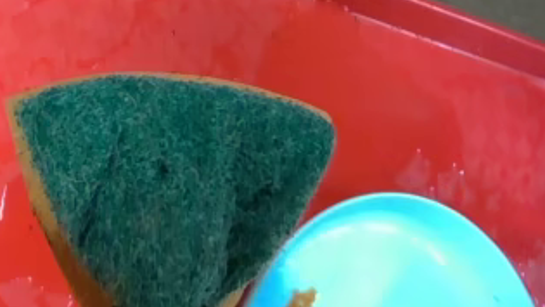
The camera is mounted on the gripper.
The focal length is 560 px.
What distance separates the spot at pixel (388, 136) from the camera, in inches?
12.2 inches
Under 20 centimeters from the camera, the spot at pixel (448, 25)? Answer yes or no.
No
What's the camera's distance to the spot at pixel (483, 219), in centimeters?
33.6 centimeters
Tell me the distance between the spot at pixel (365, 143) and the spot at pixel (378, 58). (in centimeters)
4.9 centimeters
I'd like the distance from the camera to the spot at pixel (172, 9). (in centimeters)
25.6 centimeters
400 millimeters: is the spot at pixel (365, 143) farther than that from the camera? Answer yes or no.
No
